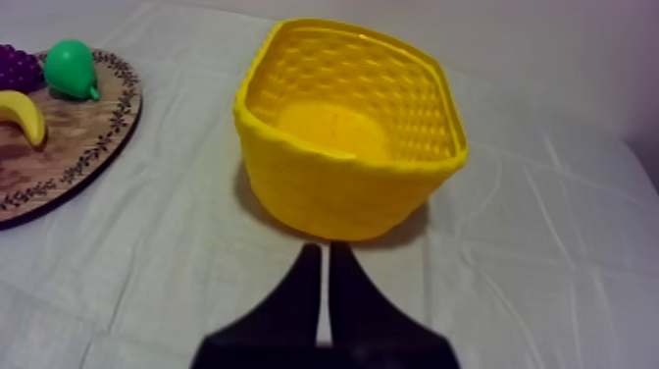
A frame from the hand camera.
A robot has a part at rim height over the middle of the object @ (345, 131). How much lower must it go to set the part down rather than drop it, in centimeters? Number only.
10.6

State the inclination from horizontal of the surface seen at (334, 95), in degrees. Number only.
73

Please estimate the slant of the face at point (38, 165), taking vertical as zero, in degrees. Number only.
82

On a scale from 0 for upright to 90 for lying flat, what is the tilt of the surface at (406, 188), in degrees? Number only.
7

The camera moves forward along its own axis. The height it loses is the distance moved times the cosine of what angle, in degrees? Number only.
44

